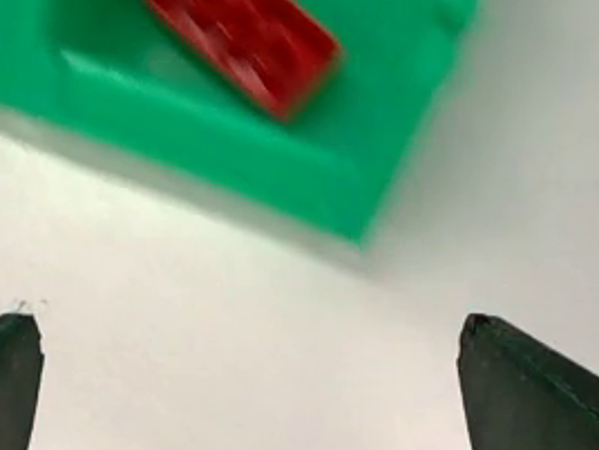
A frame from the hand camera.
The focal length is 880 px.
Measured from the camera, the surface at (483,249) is 11.5 in away.
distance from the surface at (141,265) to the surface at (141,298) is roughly 0.4 in
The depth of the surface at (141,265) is 11.5 in.
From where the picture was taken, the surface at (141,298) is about 11.4 in away.
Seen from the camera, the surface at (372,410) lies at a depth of 11.2 in.
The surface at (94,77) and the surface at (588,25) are 6.6 in apart.
